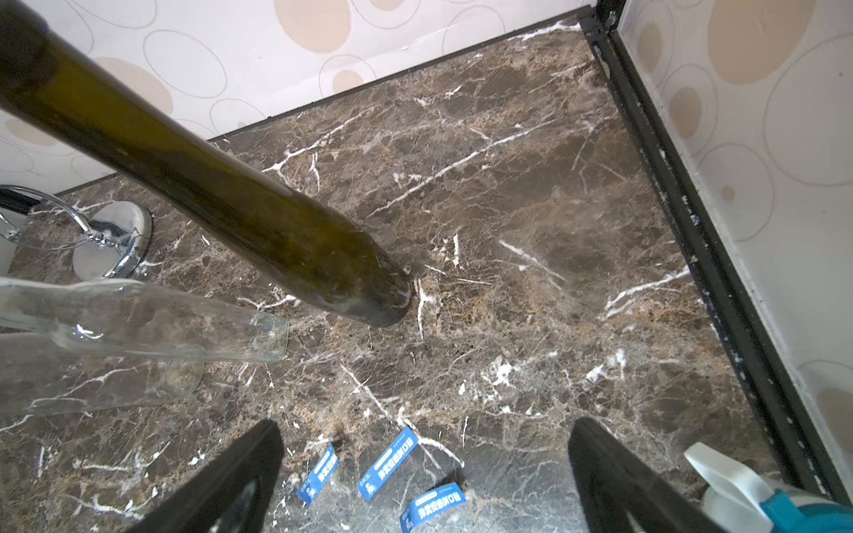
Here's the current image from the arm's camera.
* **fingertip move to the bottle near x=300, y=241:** 3.1 in left / 0.7 in up / 4.2 in forward
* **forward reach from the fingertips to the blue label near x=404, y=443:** 5.8 in
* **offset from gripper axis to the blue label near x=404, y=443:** 0.9 in left / 8.6 in down
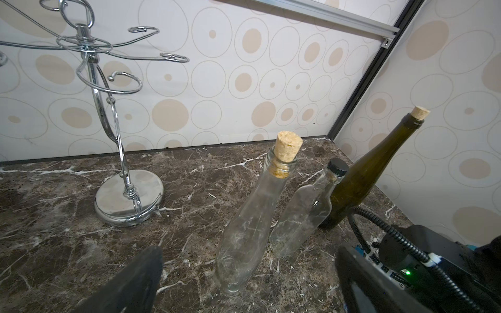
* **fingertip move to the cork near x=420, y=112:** 11.5 in right / 0.6 in up / 9.2 in forward
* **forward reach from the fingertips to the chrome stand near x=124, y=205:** 9.6 in
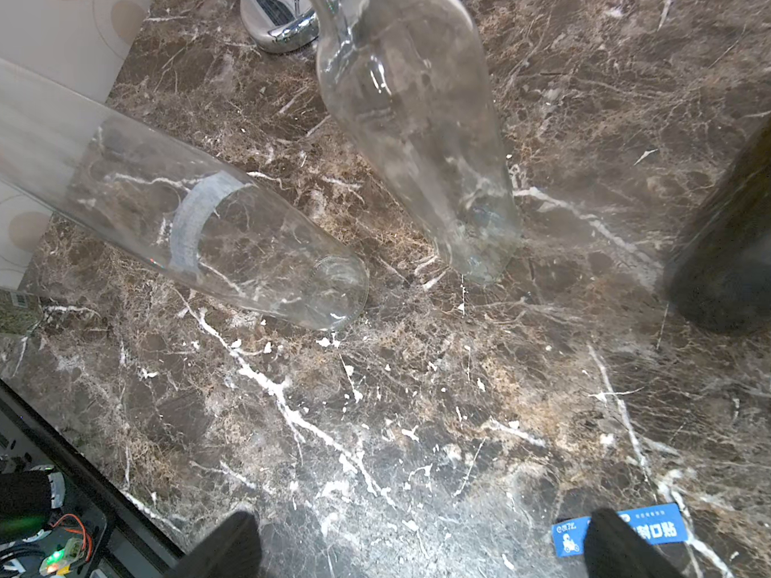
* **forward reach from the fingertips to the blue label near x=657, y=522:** 3.9 in
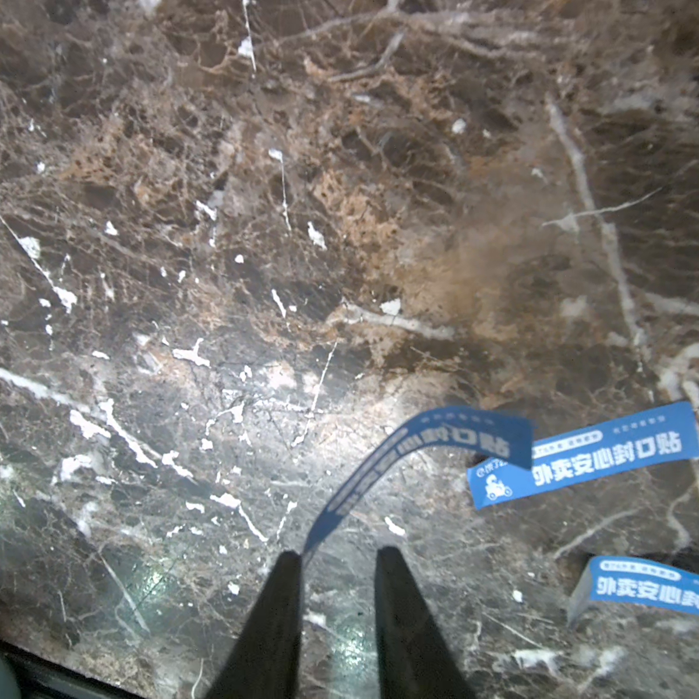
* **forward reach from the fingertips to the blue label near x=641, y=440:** 2.0 in
